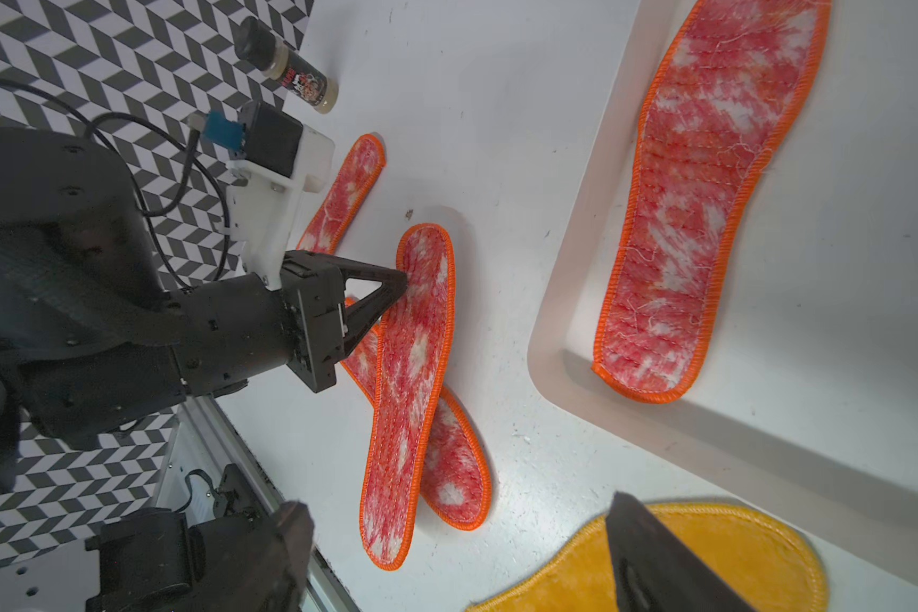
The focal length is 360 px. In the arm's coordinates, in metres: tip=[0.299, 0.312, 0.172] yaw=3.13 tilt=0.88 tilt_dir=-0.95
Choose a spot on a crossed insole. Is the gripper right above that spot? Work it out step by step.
Crossed insole: pixel (407, 404)
Spot straight below the gripper: (584, 440)
Offset right in the image ≈ -0.122 m
Offset up in the image ≈ 0.016 m
Image right, in the arm's axes = (cos(yaw), sin(yaw)) = (cos(3.13), sin(3.13)) = (-1.000, 0.012)
Image up, in the arm's axes = (-sin(yaw), cos(yaw)) = (-0.012, -1.000)
Move = offset right × image right + offset up × image up = -0.122 × (-1.000, 0.012) + 0.016 × (-0.012, -1.000) = (0.122, -0.017) m
Target = tip + move = (0.299, 0.312) + (0.122, -0.017) = (0.421, 0.295) m
Distance to move = √(0.122² + (-0.017)²) = 0.123 m
Lined up (within 0.02 m)? 0.123 ≥ 0.02, so no
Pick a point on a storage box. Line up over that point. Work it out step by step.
Storage box: pixel (579, 237)
Spot straight below the gripper: (584, 440)
Offset right in the image ≈ 0.012 m
Offset up in the image ≈ 0.114 m
Image right, in the arm's axes = (cos(yaw), sin(yaw)) = (cos(3.13), sin(3.13)) = (-1.000, 0.012)
Image up, in the arm's axes = (-sin(yaw), cos(yaw)) = (-0.012, -1.000)
Move = offset right × image right + offset up × image up = 0.012 × (-1.000, 0.012) + 0.114 × (-0.012, -1.000) = (-0.013, -0.114) m
Target = tip + move = (0.299, 0.312) + (-0.013, -0.114) = (0.286, 0.198) m
Distance to move = √((-0.013)² + (-0.114)²) = 0.115 m
Lined up before the move (within 0.02 m)? 0.115 ≥ 0.02, so no
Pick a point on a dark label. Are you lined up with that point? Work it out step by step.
Dark label: pixel (303, 82)
Spot straight below the gripper: (584, 440)
Offset right in the image ≈ -0.260 m
Offset up in the image ≈ 0.339 m
Image right, in the arm's axes = (cos(yaw), sin(yaw)) = (cos(3.13), sin(3.13)) = (-1.000, 0.012)
Image up, in the arm's axes = (-sin(yaw), cos(yaw)) = (-0.012, -1.000)
Move = offset right × image right + offset up × image up = -0.260 × (-1.000, 0.012) + 0.339 × (-0.012, -1.000) = (0.256, -0.342) m
Target = tip + move = (0.299, 0.312) + (0.256, -0.342) = (0.555, -0.030) m
Distance to move = √(0.256² + (-0.342)²) = 0.427 m
Lined up (within 0.02 m)? 0.427 ≥ 0.02, so no
